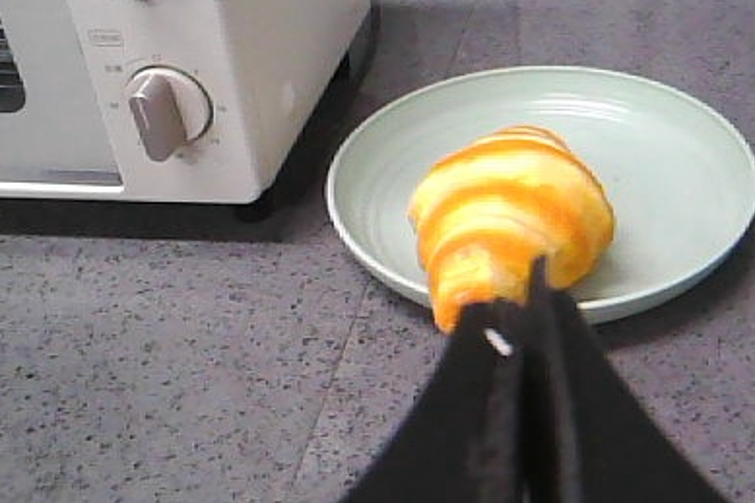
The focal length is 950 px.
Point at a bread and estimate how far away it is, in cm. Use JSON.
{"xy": [505, 201], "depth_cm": 35.8}
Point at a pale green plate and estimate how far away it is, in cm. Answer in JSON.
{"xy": [674, 166], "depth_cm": 46.7}
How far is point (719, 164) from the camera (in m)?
0.45
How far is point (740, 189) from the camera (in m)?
0.43
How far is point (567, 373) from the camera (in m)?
0.09
